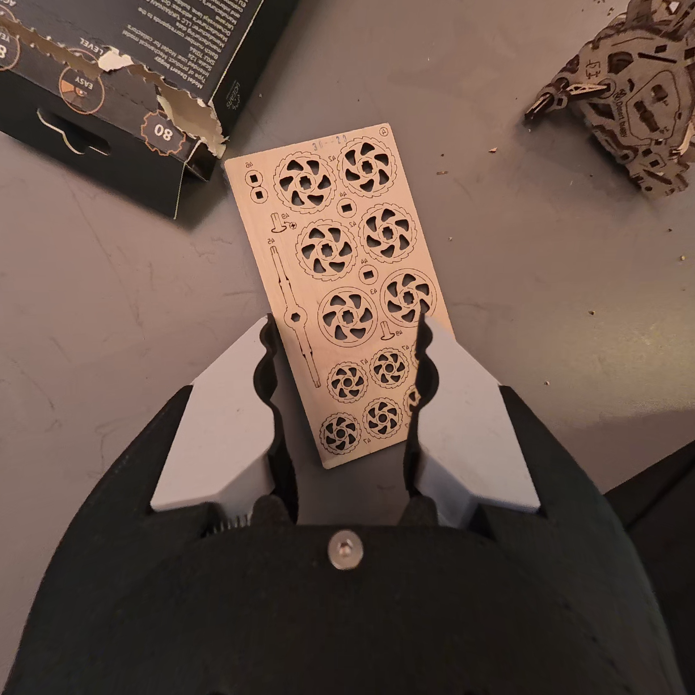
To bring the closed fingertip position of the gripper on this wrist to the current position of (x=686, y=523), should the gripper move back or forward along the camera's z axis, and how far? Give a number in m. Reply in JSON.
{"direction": "forward", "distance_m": 0.033}

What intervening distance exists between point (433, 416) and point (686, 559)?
0.804 feet

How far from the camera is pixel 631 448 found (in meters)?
0.18

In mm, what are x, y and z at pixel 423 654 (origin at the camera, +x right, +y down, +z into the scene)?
(10, 41, 39)

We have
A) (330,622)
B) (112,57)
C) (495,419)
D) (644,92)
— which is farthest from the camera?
(644,92)

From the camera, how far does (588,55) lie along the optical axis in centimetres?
15.1

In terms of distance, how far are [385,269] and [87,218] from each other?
148 mm

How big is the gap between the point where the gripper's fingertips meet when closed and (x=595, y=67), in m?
0.18

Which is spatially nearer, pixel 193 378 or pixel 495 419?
pixel 495 419

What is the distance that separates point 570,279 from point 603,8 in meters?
0.17

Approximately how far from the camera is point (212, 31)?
0.12 metres

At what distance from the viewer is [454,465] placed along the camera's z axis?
2.62 inches

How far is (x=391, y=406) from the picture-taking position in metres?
0.16

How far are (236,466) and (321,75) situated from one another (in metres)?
0.20

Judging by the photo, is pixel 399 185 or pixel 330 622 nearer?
pixel 330 622

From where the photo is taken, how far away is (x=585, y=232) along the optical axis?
6.98 inches

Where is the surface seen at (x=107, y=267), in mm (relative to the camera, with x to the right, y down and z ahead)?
(-116, -39, 141)

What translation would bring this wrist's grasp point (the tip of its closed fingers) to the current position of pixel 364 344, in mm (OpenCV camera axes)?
(9, 14, 4)

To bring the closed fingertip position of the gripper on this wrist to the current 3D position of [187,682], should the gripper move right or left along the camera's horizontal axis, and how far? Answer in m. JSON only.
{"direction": "left", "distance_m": 0.020}

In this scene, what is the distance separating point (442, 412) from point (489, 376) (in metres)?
0.03

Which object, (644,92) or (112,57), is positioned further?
(644,92)

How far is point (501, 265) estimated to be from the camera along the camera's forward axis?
170 millimetres

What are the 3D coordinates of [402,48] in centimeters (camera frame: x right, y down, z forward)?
(3.1, -16.7, 16.3)

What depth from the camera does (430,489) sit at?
0.07 m

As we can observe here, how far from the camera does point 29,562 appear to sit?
0.443ft

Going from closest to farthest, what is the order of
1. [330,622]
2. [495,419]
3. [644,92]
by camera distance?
[330,622], [495,419], [644,92]

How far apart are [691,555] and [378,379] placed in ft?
0.76
